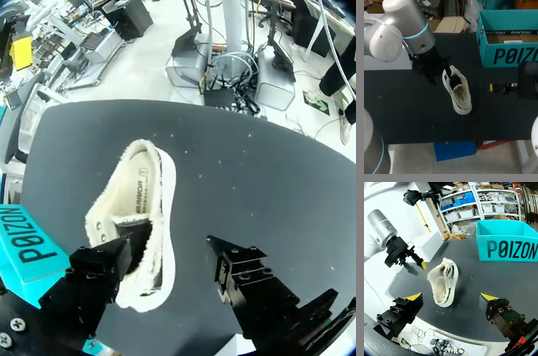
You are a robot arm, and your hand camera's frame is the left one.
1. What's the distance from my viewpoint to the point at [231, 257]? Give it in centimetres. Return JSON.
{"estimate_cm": 8.0}
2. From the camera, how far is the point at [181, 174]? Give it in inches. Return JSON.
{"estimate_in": 9.5}
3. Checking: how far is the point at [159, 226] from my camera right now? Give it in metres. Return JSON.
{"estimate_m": 0.156}
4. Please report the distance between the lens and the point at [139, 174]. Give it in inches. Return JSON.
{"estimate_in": 8.9}
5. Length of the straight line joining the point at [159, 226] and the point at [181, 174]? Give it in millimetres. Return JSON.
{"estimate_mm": 104}
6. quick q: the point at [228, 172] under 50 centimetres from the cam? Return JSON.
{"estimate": true}
